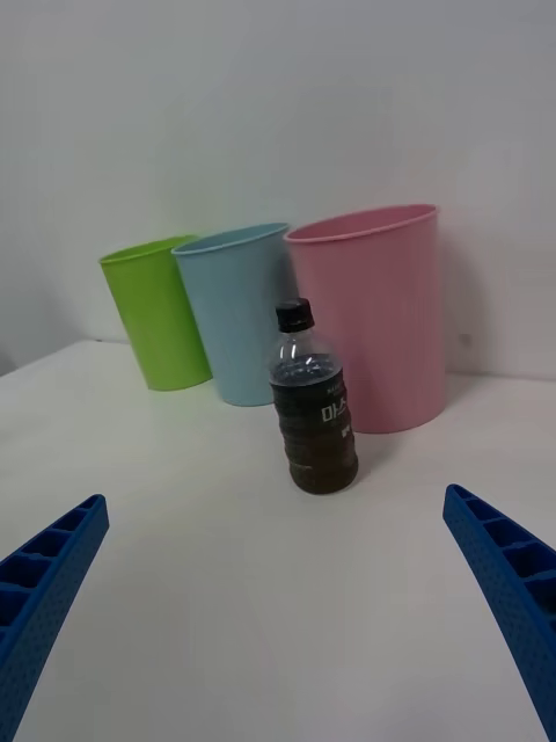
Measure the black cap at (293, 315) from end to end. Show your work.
Physical size: about 2.8 cm
Opposite edges: (278, 319), (311, 311)
Size in pixels = sqrt((311 - 278)^2 + (319 - 311)^2) = 34 px
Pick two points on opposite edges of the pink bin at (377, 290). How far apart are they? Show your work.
Physical size: about 26.7 cm
Opposite edges: (358, 212), (416, 426)
Size in pixels = sqrt((416 - 358)^2 + (426 - 212)^2) = 222 px
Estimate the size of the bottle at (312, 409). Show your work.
Physical size: about 18.5 cm
Opposite edges: (292, 300), (328, 493)
Size in pixels = sqrt((328 - 292)^2 + (493 - 300)^2) = 196 px
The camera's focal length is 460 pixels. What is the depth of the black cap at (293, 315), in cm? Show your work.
Depth = focal length * physical size / size in pixels = 460 * 2.8 / 34 = 37.9 cm
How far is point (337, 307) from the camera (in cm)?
46.0
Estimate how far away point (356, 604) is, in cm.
32.3
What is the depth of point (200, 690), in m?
0.29
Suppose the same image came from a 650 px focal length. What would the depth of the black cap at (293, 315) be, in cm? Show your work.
Depth = focal length * physical size / size in pixels = 650 * 2.8 / 34 = 53.5 cm
